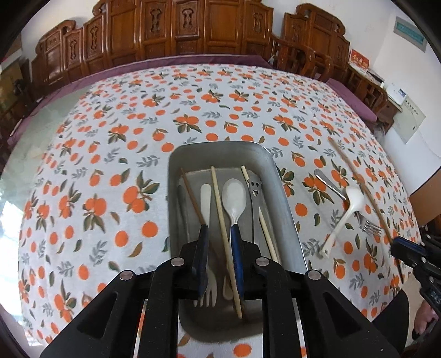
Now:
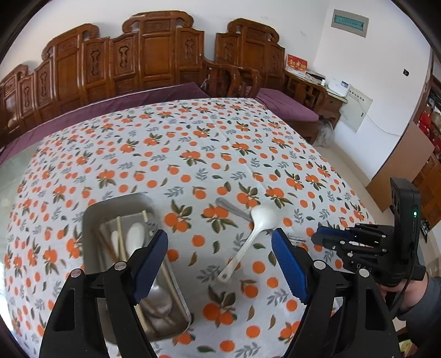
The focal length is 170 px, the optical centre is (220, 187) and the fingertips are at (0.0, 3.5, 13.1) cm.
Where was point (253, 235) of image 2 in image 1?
[347, 214]
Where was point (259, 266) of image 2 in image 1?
[349, 247]
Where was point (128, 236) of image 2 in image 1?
[226, 192]
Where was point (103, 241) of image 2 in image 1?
[188, 195]
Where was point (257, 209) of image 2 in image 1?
[351, 190]
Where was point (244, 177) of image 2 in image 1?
[335, 155]
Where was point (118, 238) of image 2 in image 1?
[213, 193]
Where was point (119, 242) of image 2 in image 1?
[214, 199]
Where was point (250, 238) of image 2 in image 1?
[345, 216]
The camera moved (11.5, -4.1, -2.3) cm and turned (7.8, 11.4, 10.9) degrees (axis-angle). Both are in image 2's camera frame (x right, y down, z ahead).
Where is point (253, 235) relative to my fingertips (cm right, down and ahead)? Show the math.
Same point in image 1: (347, 214)
Lens distortion: too large to triangulate
Depth by eye ≈ 27.1 cm
Right of the camera ≈ 5.5 cm
Down from the camera ≈ 8.0 cm
Offset = (right, down, depth) − fingertips = (5.5, 8.0, 27.1) − (0.0, 3.5, 13.1) = (5.5, 4.5, 14.0) cm
Between the fingers? no
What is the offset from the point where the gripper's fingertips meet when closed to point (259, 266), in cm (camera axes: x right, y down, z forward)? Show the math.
Same point in image 1: (349, 247)
Lens distortion: too large to triangulate
Depth by eye ≈ 24.6 cm
Right of the camera ≈ 6.3 cm
Down from the camera ≈ 12.7 cm
Offset = (right, down, depth) − fingertips = (6.3, 12.7, 24.6) − (0.0, 3.5, 13.1) = (6.3, 9.2, 11.5) cm
Between the fingers? no
